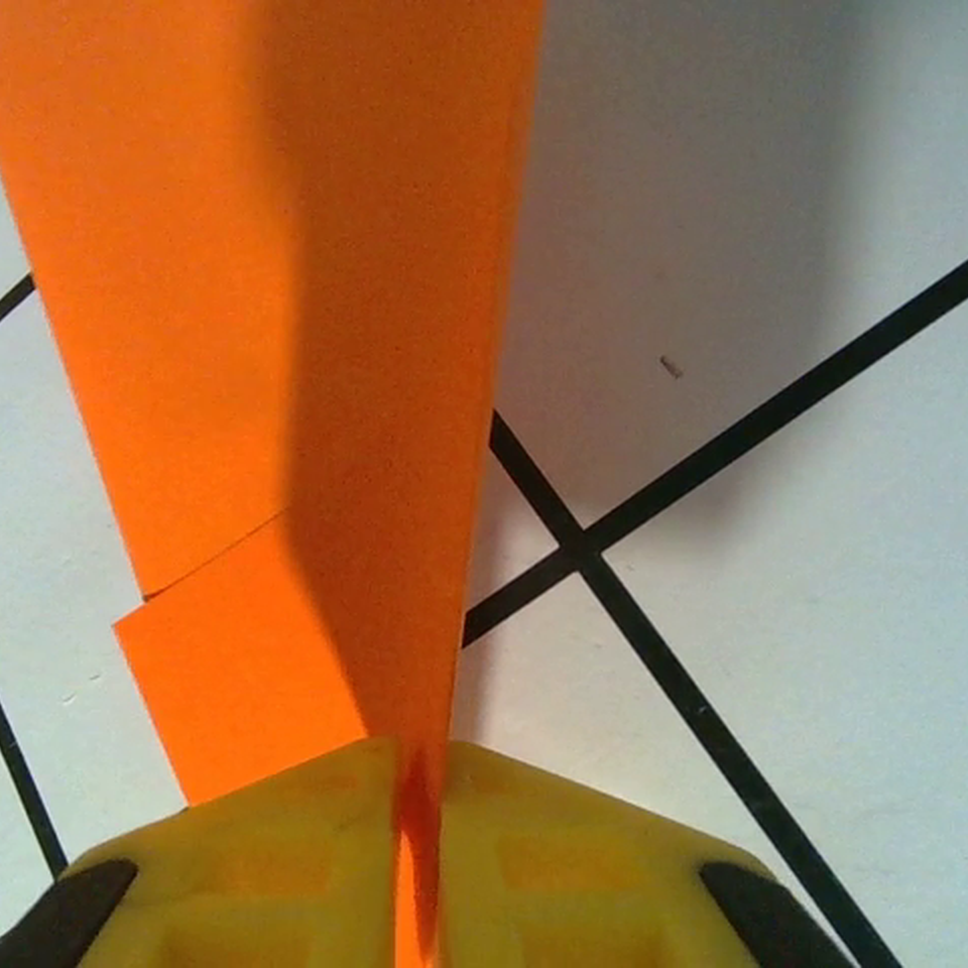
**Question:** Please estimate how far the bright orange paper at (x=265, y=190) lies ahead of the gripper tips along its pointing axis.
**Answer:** 6.5 centimeters

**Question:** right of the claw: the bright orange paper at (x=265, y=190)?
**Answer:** No

